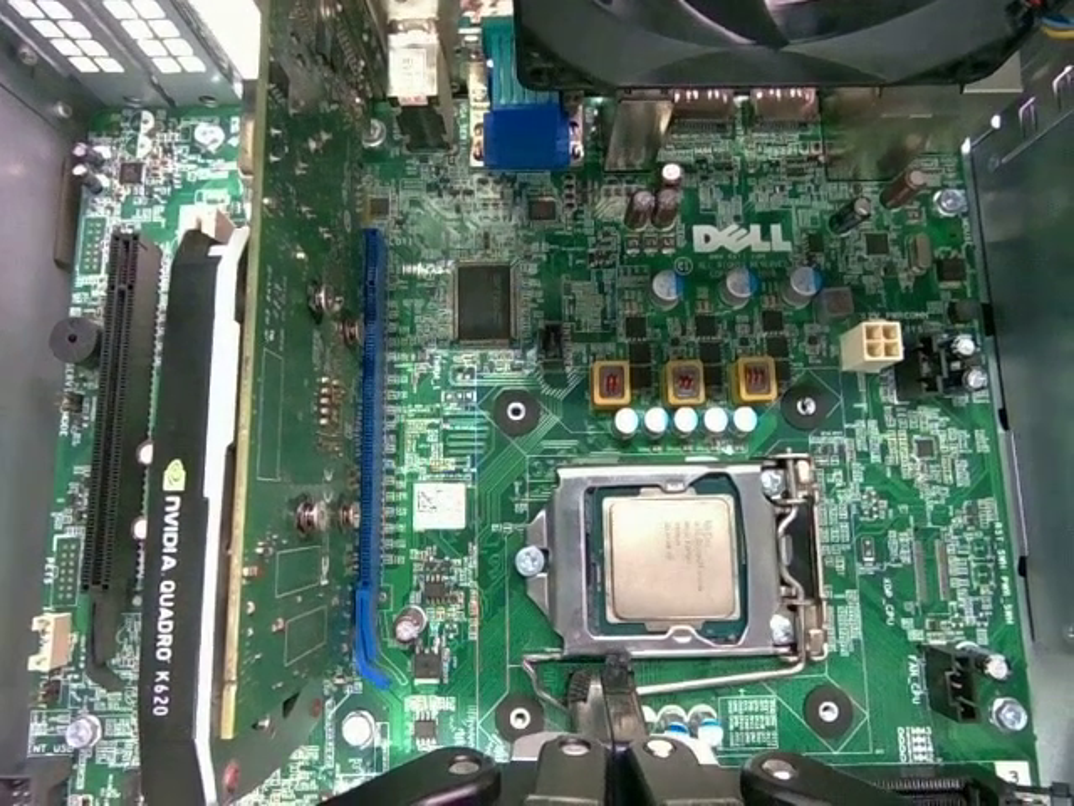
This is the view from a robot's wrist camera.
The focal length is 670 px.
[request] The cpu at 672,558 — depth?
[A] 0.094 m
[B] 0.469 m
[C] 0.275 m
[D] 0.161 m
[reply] [D]
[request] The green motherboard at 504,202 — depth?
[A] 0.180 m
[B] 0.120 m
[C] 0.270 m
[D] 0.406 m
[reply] [A]
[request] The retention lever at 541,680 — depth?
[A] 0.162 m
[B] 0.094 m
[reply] [A]
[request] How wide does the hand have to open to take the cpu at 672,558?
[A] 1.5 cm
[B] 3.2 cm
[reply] [B]
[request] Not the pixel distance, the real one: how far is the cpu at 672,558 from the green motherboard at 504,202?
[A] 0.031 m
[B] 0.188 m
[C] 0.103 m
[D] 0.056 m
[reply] [C]
